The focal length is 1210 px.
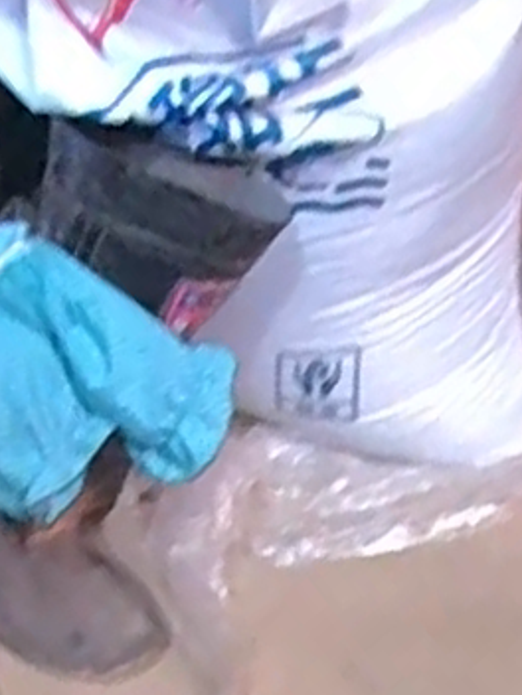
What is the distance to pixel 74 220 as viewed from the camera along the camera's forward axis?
2.548 ft

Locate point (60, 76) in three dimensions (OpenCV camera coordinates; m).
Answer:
(-0.138, -0.187, 0.812)

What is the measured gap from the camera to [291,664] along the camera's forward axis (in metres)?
0.925

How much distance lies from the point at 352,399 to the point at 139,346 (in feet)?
0.816

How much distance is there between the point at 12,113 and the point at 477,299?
439 mm

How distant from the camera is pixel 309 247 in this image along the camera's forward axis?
2.846ft

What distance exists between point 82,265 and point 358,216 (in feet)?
0.662

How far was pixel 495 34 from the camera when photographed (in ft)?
2.681

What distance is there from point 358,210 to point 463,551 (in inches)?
12.07

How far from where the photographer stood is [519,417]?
3.389 ft

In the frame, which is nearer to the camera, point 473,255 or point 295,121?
point 295,121

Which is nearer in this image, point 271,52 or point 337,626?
point 271,52

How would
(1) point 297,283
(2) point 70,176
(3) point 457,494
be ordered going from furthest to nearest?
1. (3) point 457,494
2. (1) point 297,283
3. (2) point 70,176

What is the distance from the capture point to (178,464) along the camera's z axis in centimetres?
82.1

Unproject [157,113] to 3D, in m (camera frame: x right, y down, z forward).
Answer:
(-0.067, -0.152, 0.769)

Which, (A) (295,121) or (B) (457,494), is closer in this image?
(A) (295,121)

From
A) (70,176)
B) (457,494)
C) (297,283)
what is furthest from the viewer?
(457,494)

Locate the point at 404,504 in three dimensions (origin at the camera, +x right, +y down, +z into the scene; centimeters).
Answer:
(11.6, 12.7, 100.4)

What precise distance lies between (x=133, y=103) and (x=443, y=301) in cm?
32.2

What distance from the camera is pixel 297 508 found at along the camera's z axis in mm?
1017

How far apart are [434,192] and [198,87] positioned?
206 mm

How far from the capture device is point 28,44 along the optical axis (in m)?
0.820

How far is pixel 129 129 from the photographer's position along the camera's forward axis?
0.784 metres
